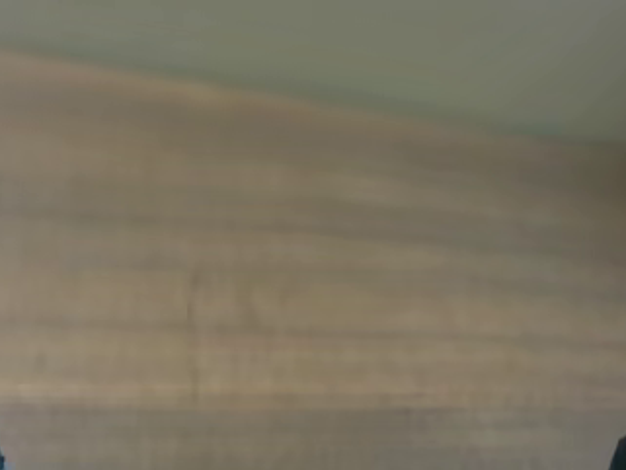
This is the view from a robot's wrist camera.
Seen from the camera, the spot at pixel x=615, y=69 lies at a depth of 28.7 inches.
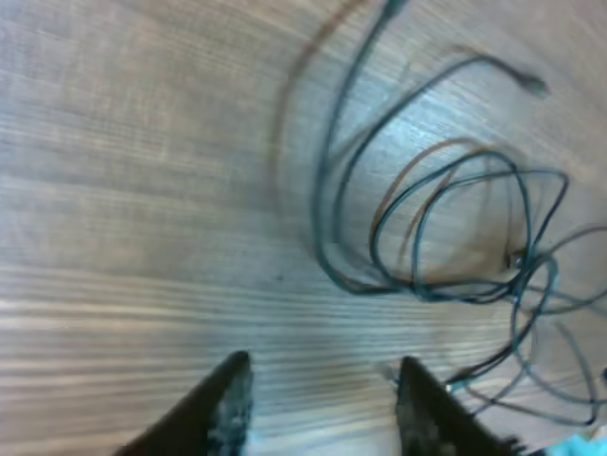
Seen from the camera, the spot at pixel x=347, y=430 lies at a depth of 12.9 inches.
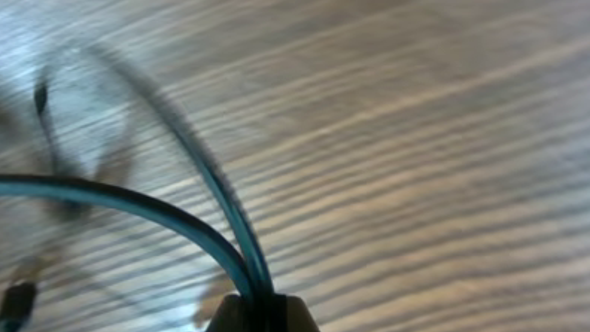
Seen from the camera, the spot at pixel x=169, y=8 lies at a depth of 6.4 inches.
